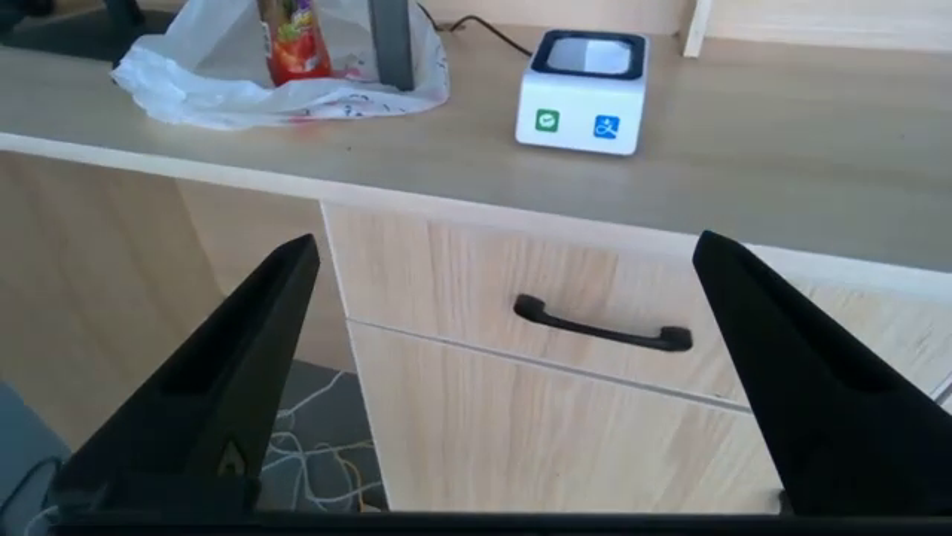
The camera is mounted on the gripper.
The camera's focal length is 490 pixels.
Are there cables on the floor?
Yes, there are some cables on the floor.
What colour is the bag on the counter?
White
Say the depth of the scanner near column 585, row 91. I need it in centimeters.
Maybe 35.5cm.
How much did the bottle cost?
Can't tell from the photo
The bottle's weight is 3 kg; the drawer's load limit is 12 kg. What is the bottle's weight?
3 kg
